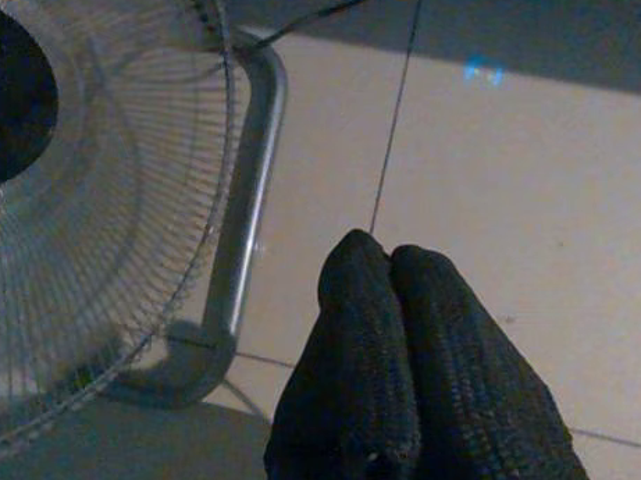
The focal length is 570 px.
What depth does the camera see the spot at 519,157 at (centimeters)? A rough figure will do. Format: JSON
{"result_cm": 62}
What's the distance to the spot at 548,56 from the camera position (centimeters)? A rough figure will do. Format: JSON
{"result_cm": 63}
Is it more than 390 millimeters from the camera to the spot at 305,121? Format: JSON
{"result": true}
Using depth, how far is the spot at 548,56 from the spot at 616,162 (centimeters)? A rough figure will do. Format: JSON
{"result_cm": 14}
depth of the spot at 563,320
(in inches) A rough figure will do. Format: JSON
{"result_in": 23}
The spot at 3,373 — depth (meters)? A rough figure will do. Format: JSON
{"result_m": 0.31}
